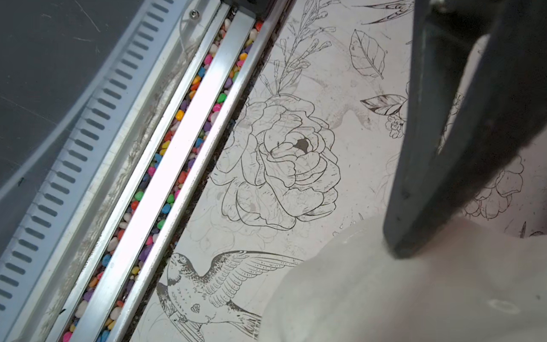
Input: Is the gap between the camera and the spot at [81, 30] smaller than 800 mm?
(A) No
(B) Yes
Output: B
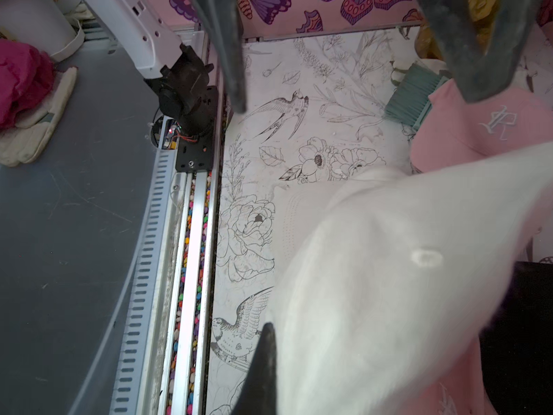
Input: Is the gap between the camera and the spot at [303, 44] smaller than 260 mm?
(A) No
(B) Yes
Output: A
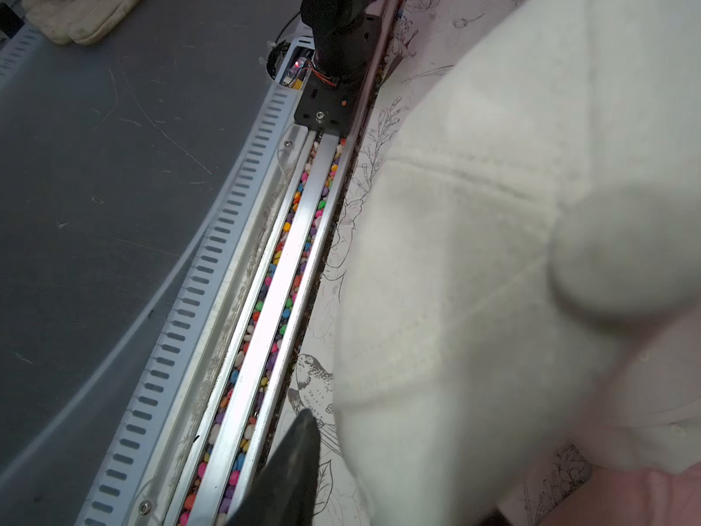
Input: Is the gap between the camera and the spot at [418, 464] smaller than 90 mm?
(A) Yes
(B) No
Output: A
